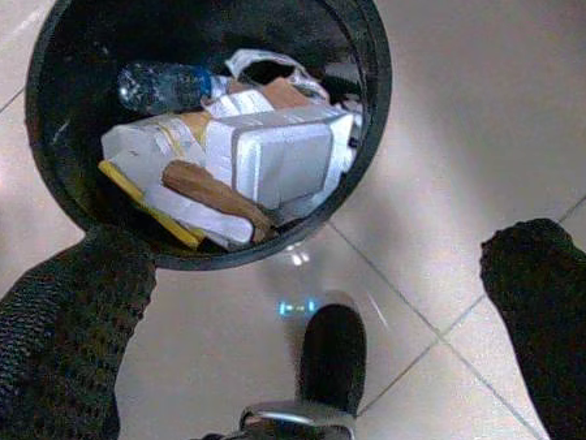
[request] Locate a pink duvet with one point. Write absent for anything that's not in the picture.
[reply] absent
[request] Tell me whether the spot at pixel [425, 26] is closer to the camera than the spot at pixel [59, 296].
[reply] no
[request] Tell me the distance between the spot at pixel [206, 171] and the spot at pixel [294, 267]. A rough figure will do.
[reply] ~21 centimetres
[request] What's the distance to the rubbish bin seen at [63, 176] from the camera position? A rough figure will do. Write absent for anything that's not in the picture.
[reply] ~40 centimetres
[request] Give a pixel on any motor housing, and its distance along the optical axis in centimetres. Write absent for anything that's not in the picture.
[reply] absent
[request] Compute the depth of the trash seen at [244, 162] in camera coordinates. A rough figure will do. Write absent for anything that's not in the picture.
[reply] ~42 centimetres
